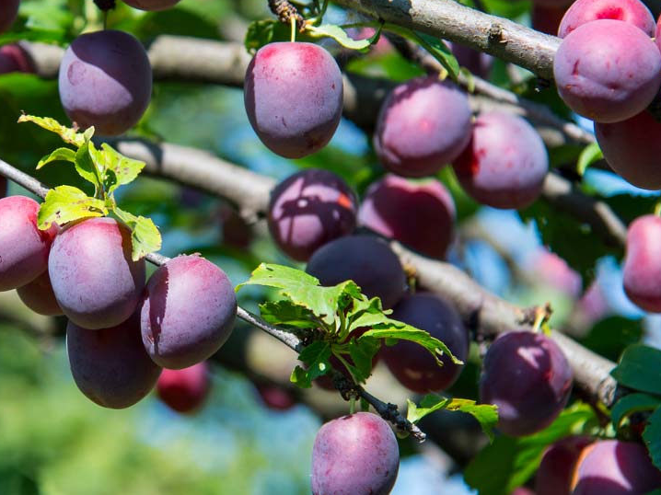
[INFO] the dark purple plum seen at (294, 97) observed depth: 22 inches
[INFO] pixel (494, 170) z-depth: 28 inches
[INFO] pixel (2, 108) camera distance: 29 inches
